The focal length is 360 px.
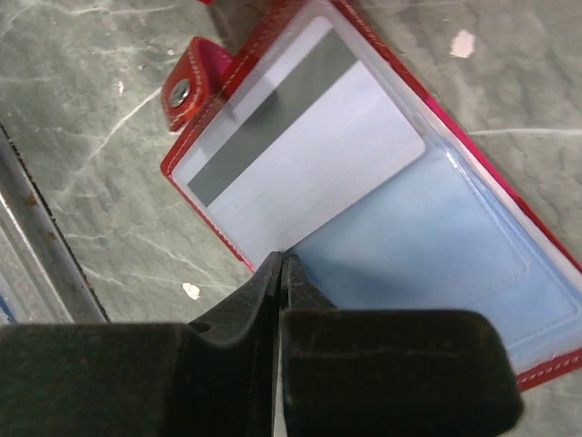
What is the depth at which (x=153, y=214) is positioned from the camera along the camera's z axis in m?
0.18

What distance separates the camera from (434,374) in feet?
0.10

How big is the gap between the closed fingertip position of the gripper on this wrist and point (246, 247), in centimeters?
2.4

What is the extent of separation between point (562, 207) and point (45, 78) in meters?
0.23

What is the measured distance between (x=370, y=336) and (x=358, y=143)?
104mm

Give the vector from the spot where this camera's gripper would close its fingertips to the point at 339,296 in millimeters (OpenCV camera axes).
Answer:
(21, 18, 7)

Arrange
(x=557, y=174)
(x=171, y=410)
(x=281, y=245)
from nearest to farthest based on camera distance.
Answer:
(x=171, y=410), (x=557, y=174), (x=281, y=245)

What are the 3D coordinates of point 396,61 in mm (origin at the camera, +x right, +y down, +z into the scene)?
(33, -51, 118)

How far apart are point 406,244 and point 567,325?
0.06m

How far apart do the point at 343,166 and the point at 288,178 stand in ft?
0.07

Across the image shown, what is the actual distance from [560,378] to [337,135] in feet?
0.41

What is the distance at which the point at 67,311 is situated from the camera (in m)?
0.23

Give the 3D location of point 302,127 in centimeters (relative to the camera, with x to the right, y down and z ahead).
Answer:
(0.2, -3.3, 13.3)

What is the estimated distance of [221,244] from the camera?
0.17m

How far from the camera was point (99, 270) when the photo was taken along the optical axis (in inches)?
8.15

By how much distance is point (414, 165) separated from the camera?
126 mm

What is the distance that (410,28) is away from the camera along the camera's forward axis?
114 millimetres

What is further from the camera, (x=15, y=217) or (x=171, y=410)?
(x=15, y=217)

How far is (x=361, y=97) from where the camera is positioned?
0.12 metres

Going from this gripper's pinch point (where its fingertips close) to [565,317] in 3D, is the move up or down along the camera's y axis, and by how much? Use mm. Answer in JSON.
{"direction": "down", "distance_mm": 19}

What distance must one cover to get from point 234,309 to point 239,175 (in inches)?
2.91

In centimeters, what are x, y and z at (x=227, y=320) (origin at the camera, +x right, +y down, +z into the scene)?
(-1.6, 2.3, 8.1)

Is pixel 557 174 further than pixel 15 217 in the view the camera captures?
No

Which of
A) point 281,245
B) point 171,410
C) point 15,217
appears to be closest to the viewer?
point 171,410

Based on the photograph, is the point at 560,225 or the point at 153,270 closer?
the point at 560,225

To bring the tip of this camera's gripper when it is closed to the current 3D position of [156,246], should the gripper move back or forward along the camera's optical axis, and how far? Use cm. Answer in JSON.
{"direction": "forward", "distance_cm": 3.5}

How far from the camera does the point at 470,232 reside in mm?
128
